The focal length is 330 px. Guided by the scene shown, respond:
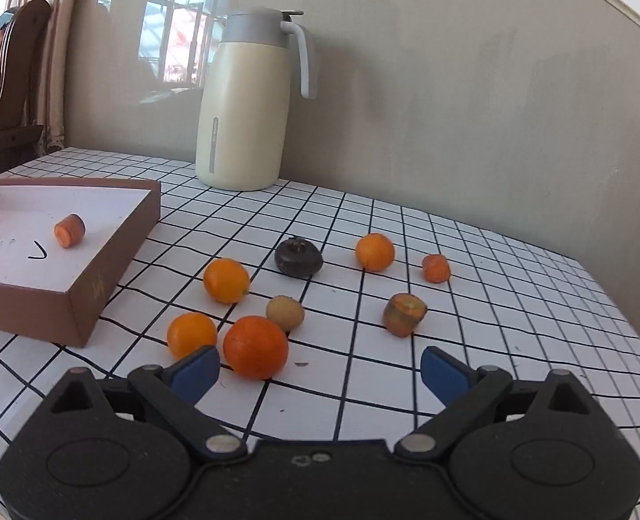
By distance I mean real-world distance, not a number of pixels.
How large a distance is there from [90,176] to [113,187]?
0.660ft

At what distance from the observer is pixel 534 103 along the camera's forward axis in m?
0.436

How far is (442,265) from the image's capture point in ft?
1.058

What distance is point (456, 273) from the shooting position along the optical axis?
0.364 m

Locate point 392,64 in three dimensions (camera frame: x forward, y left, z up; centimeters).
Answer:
(46.5, -11.6, 32.1)

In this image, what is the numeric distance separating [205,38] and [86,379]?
0.631 metres

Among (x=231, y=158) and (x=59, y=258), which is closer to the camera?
(x=59, y=258)

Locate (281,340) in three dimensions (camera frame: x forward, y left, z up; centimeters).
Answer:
(18.8, 2.2, -4.7)

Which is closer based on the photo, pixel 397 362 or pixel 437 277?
pixel 397 362

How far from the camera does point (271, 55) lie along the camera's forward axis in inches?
15.25

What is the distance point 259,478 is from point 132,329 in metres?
0.201

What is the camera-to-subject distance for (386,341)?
9.65 inches

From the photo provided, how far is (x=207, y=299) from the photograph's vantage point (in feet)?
0.822

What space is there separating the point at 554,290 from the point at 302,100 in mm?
493

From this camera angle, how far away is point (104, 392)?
0.233 feet

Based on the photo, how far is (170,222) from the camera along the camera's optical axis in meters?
0.354
